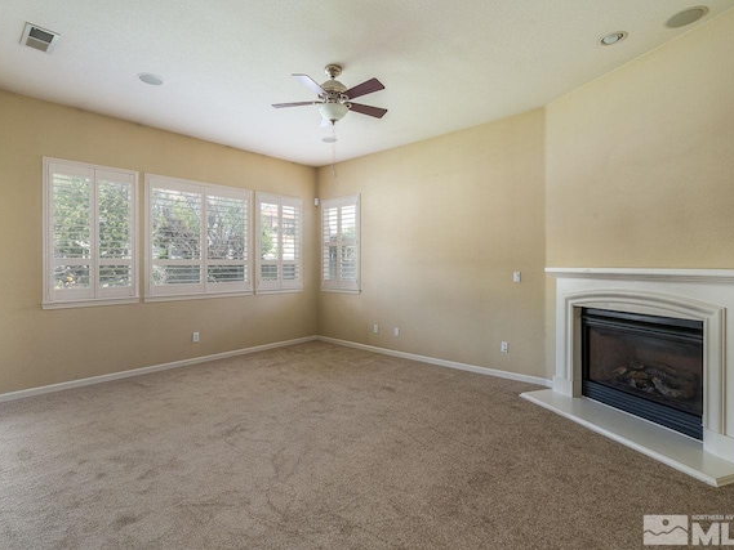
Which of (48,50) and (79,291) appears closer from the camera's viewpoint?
(48,50)

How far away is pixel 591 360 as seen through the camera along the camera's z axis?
3699 mm

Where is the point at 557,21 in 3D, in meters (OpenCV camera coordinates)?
(1.36, -1.82, 2.68)

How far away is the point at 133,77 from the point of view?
3379 millimetres

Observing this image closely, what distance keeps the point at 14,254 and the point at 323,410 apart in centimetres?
351

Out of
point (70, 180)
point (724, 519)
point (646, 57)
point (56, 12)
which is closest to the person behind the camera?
point (724, 519)

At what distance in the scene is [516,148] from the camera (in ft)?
14.3

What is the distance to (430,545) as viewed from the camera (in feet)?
5.89

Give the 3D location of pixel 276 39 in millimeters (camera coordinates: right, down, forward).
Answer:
(-701, -1826, 2838)

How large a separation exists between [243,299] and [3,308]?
2.66 m

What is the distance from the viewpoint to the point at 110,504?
2.06 m

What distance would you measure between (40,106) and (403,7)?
3902 millimetres

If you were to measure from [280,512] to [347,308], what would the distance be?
4.29 meters

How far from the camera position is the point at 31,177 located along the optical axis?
374 cm

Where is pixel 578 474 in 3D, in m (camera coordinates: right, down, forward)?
(1.36, 1.29, 2.42)

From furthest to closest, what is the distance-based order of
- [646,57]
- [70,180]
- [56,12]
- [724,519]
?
1. [70,180]
2. [646,57]
3. [56,12]
4. [724,519]

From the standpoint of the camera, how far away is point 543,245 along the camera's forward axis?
4.20 metres

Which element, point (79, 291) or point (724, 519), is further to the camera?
point (79, 291)

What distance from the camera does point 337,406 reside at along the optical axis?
357cm

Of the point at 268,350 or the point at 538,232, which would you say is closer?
the point at 538,232

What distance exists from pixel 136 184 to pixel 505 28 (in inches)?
169

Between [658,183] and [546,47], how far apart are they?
144 cm

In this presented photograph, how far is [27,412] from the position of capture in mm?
3330
